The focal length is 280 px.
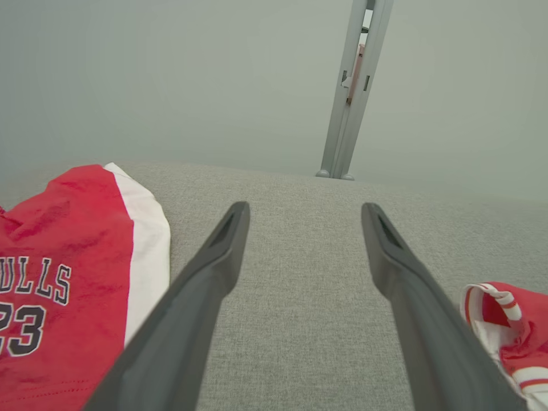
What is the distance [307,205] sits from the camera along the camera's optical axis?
0.366 meters

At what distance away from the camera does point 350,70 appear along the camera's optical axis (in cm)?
64.3

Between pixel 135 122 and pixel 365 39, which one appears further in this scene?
pixel 135 122

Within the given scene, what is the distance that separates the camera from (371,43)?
1.972 feet

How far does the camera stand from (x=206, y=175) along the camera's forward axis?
0.424 meters

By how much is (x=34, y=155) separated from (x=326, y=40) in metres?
0.819

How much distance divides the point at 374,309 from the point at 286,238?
11.3 centimetres

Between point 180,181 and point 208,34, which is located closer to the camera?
point 180,181

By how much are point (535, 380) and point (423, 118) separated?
2.141 feet

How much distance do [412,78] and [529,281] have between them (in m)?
0.533

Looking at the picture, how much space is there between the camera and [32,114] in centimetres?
71.4

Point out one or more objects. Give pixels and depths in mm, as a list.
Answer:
- shorts (17, 274): 193 mm

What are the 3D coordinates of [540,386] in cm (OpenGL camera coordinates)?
(18.2, -12.5, -17.2)

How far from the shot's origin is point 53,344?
0.621 feet

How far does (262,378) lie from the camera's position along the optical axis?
0.190 metres

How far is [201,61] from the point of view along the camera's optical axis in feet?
2.111

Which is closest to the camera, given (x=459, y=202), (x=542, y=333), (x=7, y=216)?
(x=542, y=333)

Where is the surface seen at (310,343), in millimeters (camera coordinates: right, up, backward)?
(28, -104, -210)
